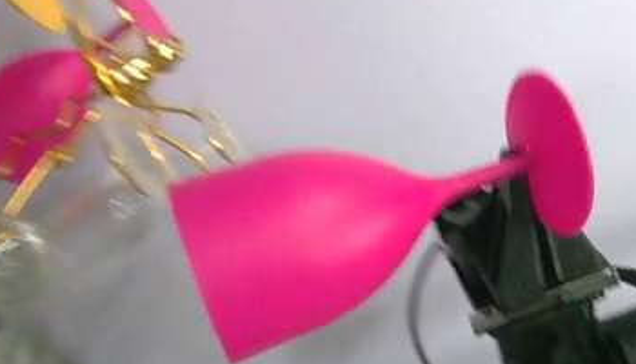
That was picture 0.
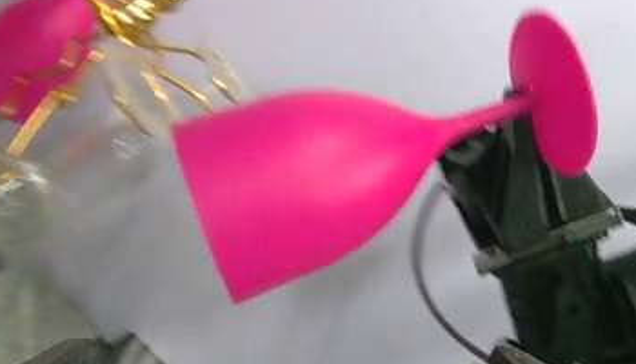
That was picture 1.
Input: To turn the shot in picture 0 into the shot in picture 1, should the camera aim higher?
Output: No
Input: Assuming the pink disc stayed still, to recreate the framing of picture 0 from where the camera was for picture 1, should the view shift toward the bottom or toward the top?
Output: Toward the top
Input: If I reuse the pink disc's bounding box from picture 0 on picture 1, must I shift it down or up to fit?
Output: Up
